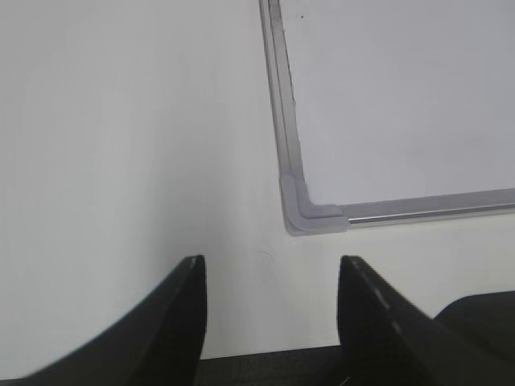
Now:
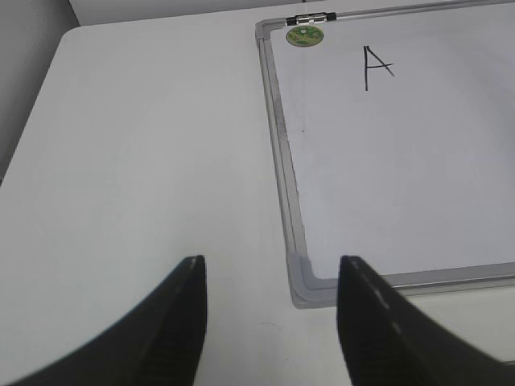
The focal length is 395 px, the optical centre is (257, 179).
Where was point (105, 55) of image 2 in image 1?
out of view
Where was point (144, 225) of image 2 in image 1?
[114, 139]
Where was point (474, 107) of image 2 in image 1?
out of view
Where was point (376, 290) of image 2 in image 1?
on the gripper
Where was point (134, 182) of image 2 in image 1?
[97, 85]
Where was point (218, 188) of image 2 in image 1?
[199, 93]
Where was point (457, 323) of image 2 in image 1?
[461, 251]
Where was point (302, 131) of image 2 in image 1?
[301, 16]
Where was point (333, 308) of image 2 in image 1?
[330, 235]
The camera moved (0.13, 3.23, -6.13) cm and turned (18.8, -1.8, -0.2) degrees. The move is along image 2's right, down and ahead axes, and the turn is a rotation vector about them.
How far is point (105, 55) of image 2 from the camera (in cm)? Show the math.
Same point in image 1: out of view, so can't triangulate
Depth by eye ≈ 60.9 cm
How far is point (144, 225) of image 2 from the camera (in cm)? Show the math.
Same point in image 1: (114, 139)
Lens distortion: small
With the camera's turn undone = (114, 139) rotated by (-18.8, 1.8, 0.2) degrees = (125, 270)
Shift in y = 270 - 225 = 45 px
Pixels from centre = 270 - 179 = 91 px
Depth = (focal length · move down - pixels from centre · move ahead) / shift = (395 · 3.23 - 91 · (-6.13)) / 45 = (1275.85 - (-557.83)) / 45 = 1833.68 / 45 = 40.7 cm
